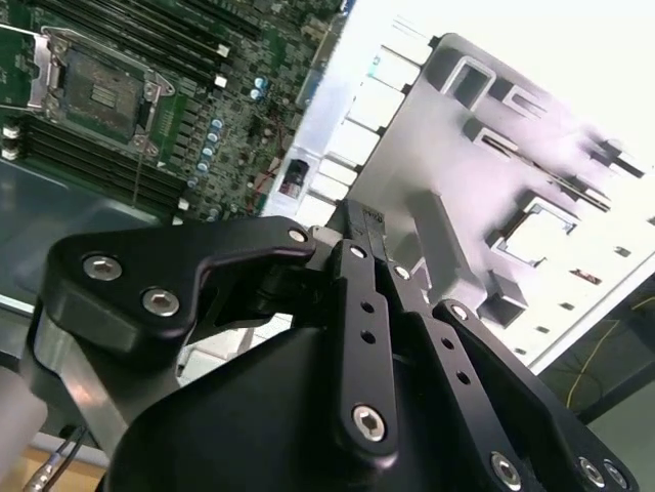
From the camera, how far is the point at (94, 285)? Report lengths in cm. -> About 7 cm
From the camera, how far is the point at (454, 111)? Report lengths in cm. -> About 34 cm
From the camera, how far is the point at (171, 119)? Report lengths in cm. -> About 33 cm
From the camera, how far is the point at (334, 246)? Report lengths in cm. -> About 13 cm
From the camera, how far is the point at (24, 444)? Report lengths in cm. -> About 39 cm
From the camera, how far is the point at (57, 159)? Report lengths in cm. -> About 35 cm
